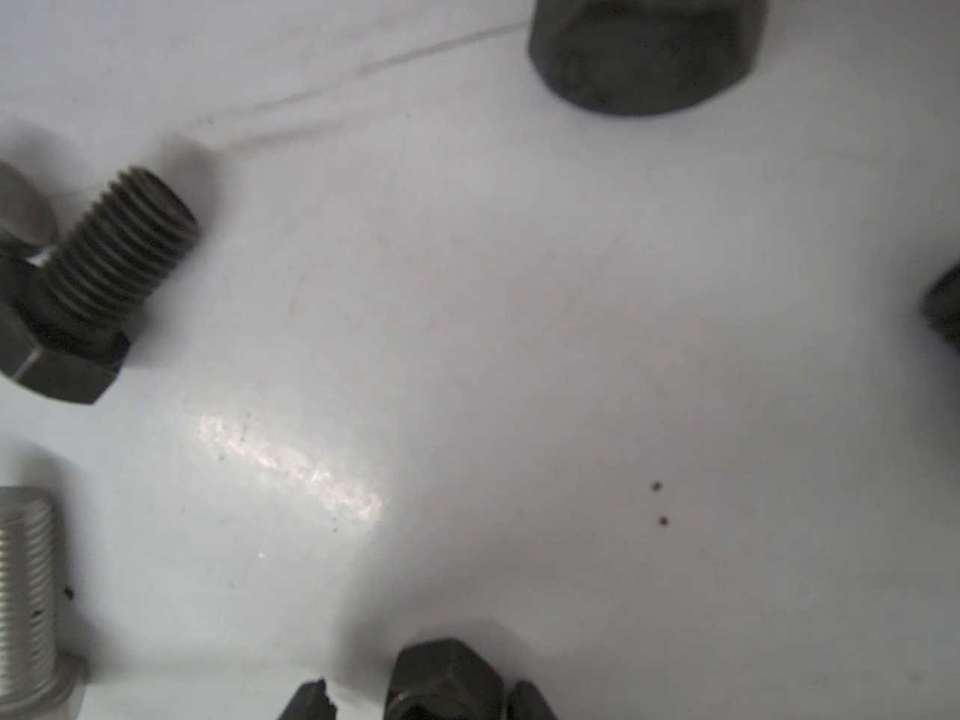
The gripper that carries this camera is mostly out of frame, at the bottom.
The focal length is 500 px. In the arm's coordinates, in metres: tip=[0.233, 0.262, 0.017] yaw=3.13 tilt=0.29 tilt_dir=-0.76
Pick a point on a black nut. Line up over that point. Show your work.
Black nut: pixel (448, 689)
Going straight down, the gripper lands at: (406, 709)
Error right in the image ≈ 0.008 m
Error up in the image ≈ 0.010 m
Image right, in the arm's axes = (cos(yaw), sin(yaw)) = (cos(3.13), sin(3.13)) = (-1.000, 0.012)
Image up, in the arm's axes = (-sin(yaw), cos(yaw)) = (-0.012, -1.000)
Move = error right × image right + error up × image up = 0.008 × (-1.000, 0.012) + 0.010 × (-0.012, -1.000) = (-0.008, -0.010) m
Goal = tip + move = (0.233, 0.262) + (-0.008, -0.010) = (0.225, 0.252) m
Distance to move = √((-0.008)² + (-0.010)²) = 0.013 m
Lined up already (within 0.02 m)? 0.013 < 0.02, so yes
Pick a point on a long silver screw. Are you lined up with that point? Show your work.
Long silver screw: pixel (9, 708)
Going straight down, the gripper lands at: (406, 709)
Error right in the image ≈ -0.080 m
Error up in the image ≈ -0.006 m
Image right, in the arm's axes = (cos(yaw), sin(yaw)) = (cos(3.13), sin(3.13)) = (-1.000, 0.012)
Image up, in the arm's axes = (-sin(yaw), cos(yaw)) = (-0.012, -1.000)
Move = error right × image right + error up × image up = -0.080 × (-1.000, 0.012) + (-0.006) × (-0.012, -1.000) = (0.080, 0.005) m
Goal = tip + move = (0.233, 0.262) + (0.080, 0.005) = (0.313, 0.267) m
Distance to move = √(0.080² + 0.005²) = 0.080 m
Lined up (within 0.02 m)? 0.080 ≥ 0.02, so no
